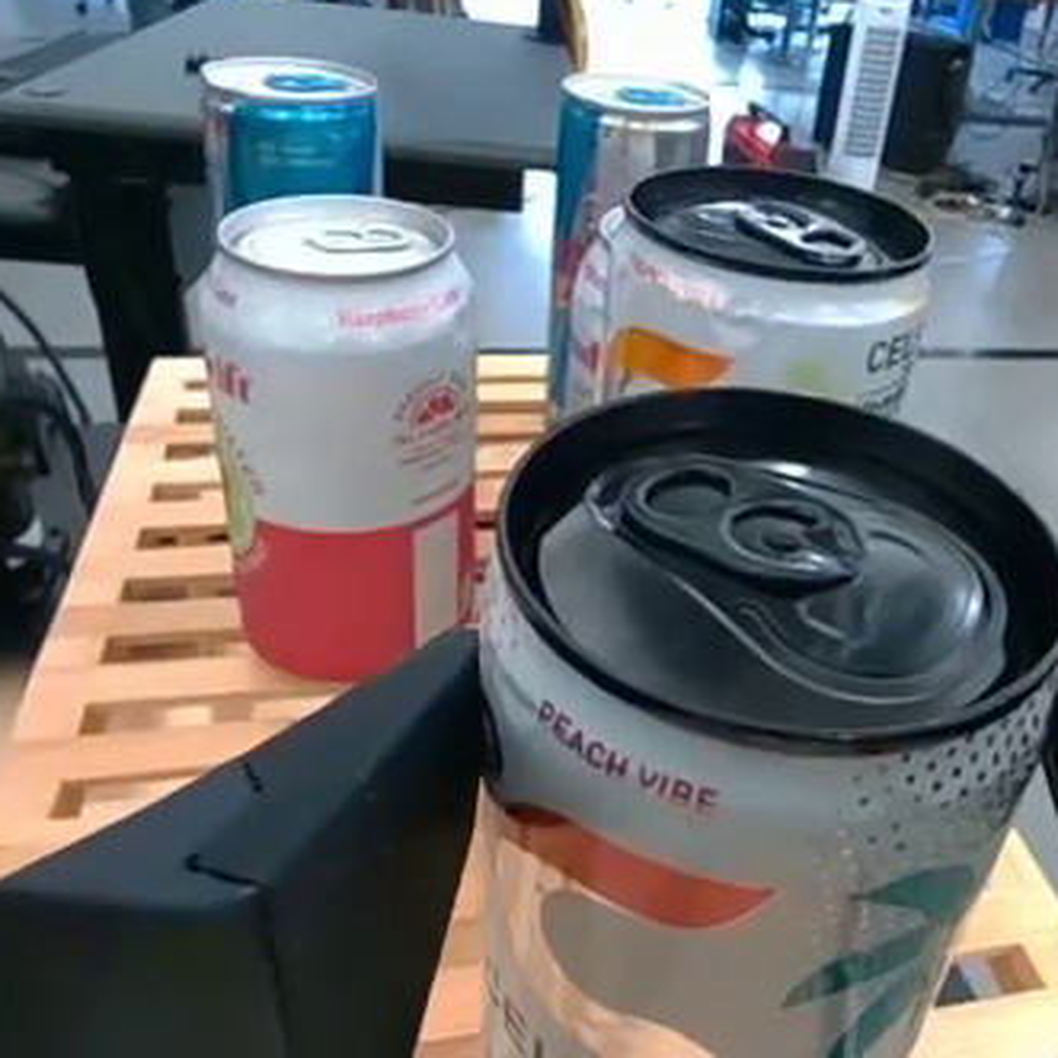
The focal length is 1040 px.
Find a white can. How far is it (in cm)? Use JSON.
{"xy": [765, 289], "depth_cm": 16.1}
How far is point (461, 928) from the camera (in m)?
0.232
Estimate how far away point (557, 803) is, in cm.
8.9
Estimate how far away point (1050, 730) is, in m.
0.103
